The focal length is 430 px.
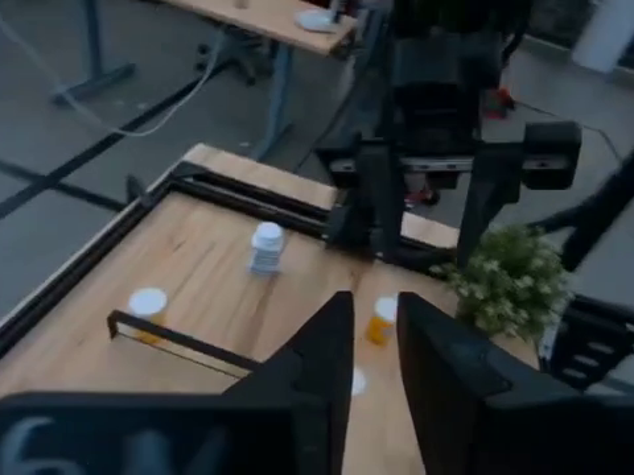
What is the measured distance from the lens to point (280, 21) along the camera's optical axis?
1.98 m

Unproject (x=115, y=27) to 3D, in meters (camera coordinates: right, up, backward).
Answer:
(-1.593, 1.670, -3.478)

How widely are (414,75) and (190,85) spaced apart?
3.06m

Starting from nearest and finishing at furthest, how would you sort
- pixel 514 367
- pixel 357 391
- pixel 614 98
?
1. pixel 514 367
2. pixel 357 391
3. pixel 614 98

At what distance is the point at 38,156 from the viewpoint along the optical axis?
211.8 cm

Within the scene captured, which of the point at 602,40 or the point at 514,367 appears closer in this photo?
the point at 514,367

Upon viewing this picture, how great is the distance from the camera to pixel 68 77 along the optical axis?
8.966 feet

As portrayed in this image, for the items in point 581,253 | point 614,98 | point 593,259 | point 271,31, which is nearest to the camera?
point 581,253

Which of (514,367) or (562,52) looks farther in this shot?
(562,52)

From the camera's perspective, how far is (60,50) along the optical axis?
2.96 metres

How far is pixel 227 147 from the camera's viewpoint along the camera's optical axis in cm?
252.2

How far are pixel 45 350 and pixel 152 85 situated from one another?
2.71 meters

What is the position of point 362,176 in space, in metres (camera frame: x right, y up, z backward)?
(0.033, 0.044, -0.309)

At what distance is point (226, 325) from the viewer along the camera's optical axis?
0.63m

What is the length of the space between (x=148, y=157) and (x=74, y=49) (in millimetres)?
1380

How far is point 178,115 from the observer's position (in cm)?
267.5

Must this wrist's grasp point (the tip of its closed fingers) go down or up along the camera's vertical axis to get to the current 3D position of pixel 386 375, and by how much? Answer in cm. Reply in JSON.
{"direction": "down", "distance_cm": 18.3}

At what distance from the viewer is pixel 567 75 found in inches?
193.85

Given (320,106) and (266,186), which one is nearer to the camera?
(266,186)

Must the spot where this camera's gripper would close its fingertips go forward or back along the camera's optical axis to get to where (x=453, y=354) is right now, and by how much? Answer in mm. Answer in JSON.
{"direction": "back", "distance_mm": 38}

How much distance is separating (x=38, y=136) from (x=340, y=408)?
2.63m

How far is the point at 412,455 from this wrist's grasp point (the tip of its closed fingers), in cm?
51.2

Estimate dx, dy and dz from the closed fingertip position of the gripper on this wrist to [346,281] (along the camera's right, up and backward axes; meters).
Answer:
(0.036, -0.058, -0.641)

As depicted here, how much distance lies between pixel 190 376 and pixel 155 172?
6.093 feet

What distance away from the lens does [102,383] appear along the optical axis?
532mm

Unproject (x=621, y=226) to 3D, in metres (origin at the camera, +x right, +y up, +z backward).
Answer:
(2.074, 0.077, -2.768)

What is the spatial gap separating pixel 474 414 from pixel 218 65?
3620mm
